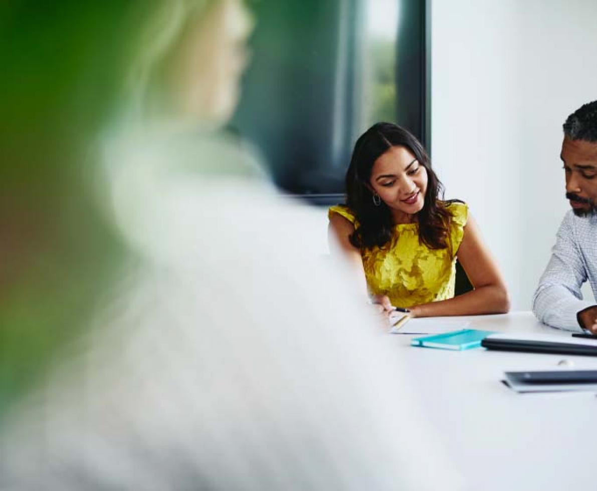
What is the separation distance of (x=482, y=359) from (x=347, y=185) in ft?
3.53

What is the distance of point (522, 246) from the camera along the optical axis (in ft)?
9.83

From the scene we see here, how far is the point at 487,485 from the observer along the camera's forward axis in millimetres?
375

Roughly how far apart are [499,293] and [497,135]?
4.44 feet

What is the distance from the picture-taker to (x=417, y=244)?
1913 millimetres

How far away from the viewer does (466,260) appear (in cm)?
186

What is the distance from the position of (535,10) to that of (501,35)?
0.60ft

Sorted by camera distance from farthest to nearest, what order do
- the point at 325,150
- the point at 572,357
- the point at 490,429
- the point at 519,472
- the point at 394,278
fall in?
the point at 325,150 > the point at 394,278 > the point at 572,357 > the point at 490,429 > the point at 519,472

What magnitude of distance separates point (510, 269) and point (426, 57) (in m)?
0.92

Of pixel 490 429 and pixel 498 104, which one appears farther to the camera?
pixel 498 104

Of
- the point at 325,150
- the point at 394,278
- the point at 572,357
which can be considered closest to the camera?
the point at 572,357

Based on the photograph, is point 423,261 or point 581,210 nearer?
point 581,210

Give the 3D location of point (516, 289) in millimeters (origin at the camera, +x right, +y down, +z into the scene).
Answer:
(876, 178, 3008)

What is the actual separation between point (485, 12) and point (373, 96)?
96 cm

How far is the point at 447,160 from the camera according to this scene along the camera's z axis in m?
2.82

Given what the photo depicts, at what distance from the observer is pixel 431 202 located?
6.36 ft

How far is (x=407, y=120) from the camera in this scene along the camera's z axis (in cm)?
269

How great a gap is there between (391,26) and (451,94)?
1337mm

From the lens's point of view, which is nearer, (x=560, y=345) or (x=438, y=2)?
(x=560, y=345)

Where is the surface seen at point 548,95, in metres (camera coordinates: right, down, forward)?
(0.98, -0.59, 2.95)

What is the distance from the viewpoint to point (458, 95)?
2824mm

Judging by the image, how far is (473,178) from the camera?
2.88m

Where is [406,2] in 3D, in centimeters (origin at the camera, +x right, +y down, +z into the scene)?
(38, -86, 264)
